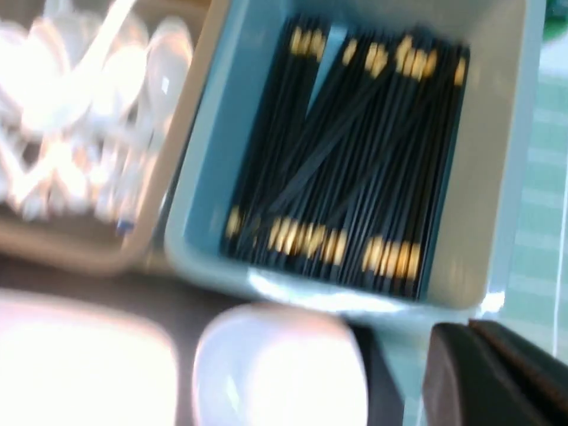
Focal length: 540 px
**Question:** Find out if the blue-grey bin located at <502, 178> is farther than 0.19 m from the camera
**Answer:** Yes

